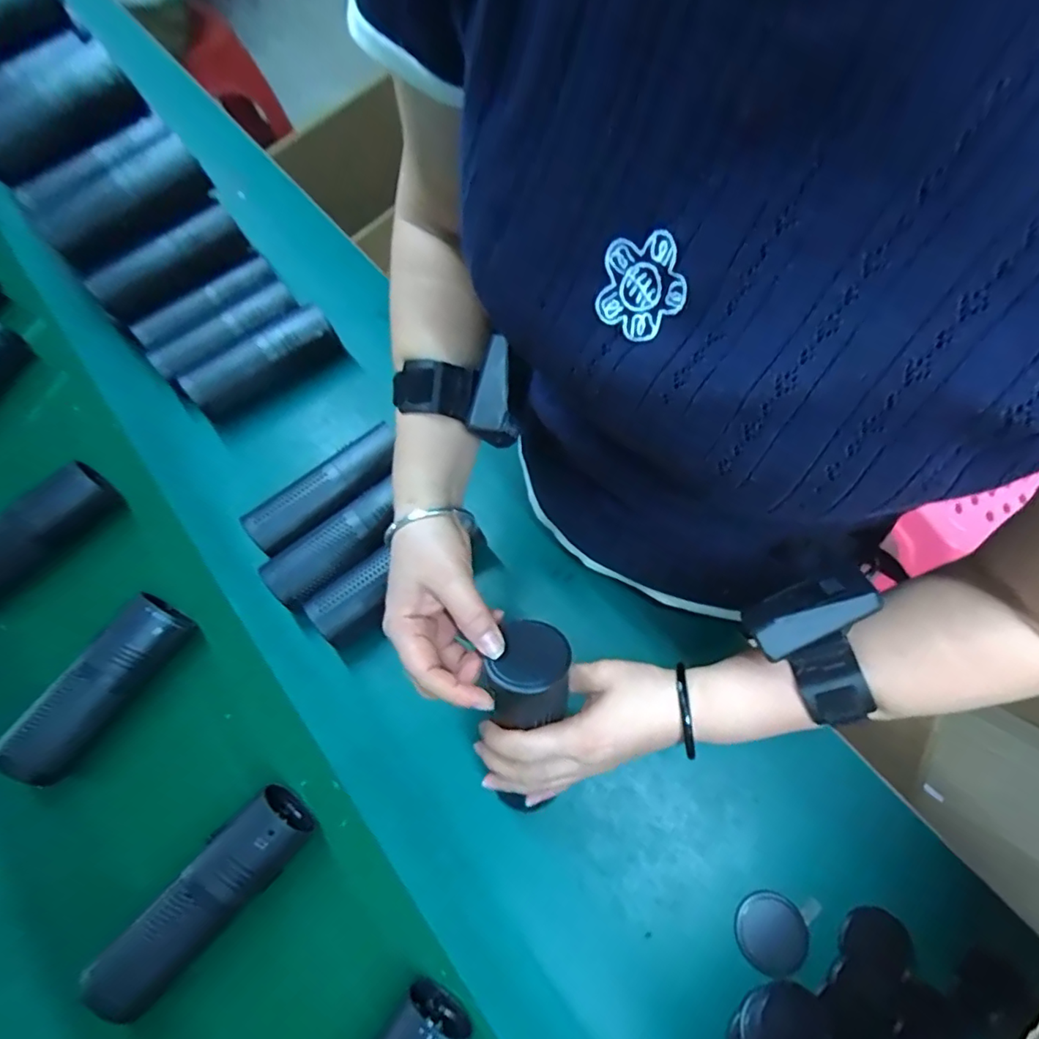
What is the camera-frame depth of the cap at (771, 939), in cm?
41.5
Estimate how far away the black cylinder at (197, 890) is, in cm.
42.0
